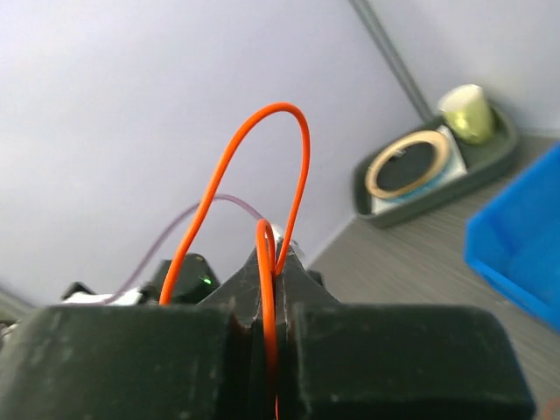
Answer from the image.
**If the pale green cup were pushed to the left in the image, would it end up nearer the photo's centre?
A. yes
B. no**
A

**Turning the photo upside down by spinning it 180 degrees, on which side would the pale green cup appear, right or left?
A. right
B. left**
B

